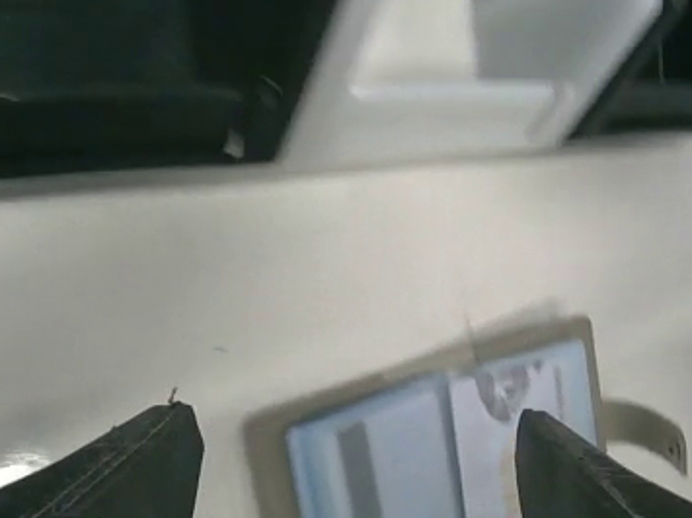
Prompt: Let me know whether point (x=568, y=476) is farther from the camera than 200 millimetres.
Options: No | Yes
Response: No

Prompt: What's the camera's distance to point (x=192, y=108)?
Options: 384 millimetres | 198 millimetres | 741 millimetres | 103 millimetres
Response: 198 millimetres

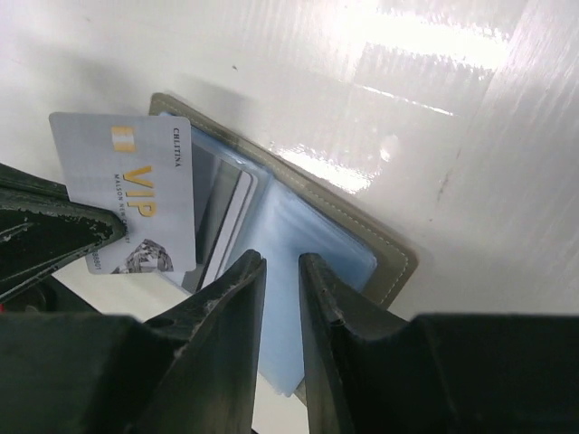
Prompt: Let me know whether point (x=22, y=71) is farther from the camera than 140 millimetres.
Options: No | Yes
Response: Yes

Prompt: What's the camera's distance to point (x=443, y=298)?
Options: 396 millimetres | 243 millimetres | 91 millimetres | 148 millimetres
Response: 148 millimetres

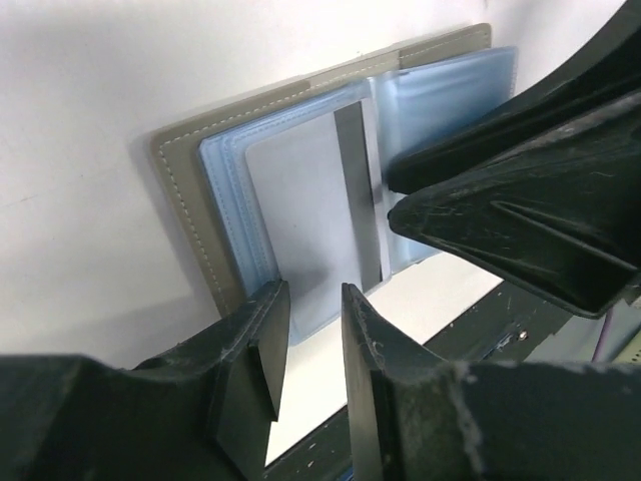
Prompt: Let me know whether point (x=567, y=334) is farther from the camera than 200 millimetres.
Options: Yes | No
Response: Yes

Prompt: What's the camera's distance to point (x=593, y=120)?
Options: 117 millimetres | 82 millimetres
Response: 117 millimetres

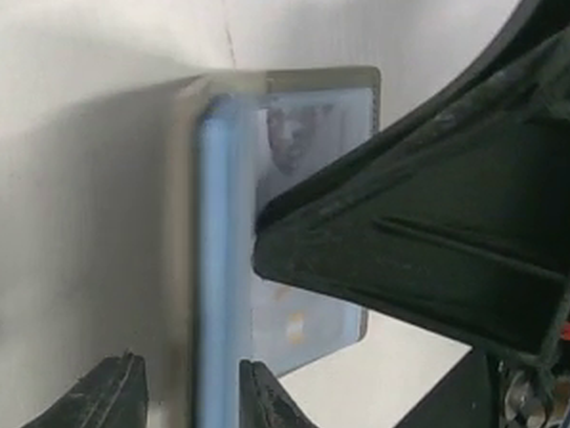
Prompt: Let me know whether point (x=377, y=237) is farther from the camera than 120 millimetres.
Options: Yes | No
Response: Yes

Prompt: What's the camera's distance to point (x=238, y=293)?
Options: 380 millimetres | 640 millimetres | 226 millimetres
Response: 226 millimetres

